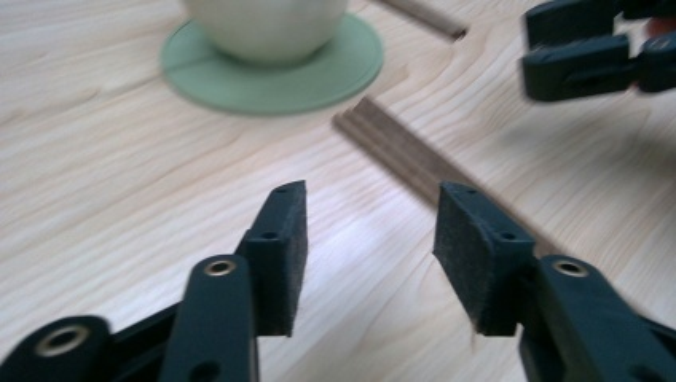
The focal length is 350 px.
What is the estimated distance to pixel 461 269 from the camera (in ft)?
0.300

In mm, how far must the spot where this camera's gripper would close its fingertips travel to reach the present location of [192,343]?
71

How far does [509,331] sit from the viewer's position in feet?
0.266

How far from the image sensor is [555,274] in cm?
6.9

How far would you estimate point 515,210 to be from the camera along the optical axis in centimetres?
23.7

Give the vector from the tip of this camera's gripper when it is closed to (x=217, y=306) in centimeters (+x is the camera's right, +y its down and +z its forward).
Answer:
(-3.0, 1.2, -5.4)

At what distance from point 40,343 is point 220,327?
1.11 inches

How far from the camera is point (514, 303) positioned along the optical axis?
7.9 cm

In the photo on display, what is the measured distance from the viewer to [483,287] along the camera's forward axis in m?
0.080

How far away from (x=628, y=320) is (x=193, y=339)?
0.072 m

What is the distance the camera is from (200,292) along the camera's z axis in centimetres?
6.3

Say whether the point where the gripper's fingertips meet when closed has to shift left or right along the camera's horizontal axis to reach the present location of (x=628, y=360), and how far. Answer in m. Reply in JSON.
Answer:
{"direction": "right", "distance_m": 0.033}

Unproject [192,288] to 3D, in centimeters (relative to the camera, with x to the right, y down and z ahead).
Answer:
(-2.7, 1.8, 6.3)

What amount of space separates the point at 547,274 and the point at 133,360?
0.081 m

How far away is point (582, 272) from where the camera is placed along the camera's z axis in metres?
0.069

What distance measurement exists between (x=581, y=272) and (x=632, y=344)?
0.018 m

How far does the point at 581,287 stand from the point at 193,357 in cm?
7.0

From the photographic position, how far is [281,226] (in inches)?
3.05

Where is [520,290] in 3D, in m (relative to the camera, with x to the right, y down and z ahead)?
(0.041, 0.022, 0.077)

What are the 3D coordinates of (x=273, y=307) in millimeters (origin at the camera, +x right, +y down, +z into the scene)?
(-15, 26, 77)
